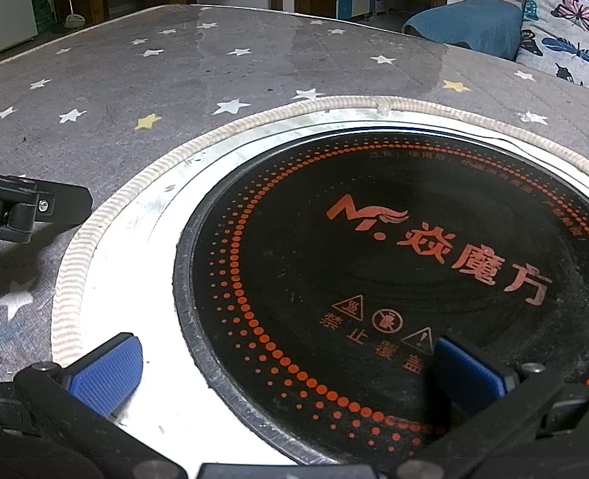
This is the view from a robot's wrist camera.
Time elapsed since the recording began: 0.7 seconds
Could you estimate how far the point at (324, 2) is from the camera (cm)?
Answer: 232.4 cm
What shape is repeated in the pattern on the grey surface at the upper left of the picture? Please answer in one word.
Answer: Stars
distance from camera to the point at (305, 284) (cm)?
Answer: 18.9 cm
Depth reading at the round black induction cooktop located at (415, 290) (cm)?
Answer: 18.6 cm
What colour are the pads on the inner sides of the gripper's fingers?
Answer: The pads on the gripper's fingers are blue.
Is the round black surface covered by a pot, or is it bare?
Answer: Bare, with nothing on it
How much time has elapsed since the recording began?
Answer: 0.7 seconds
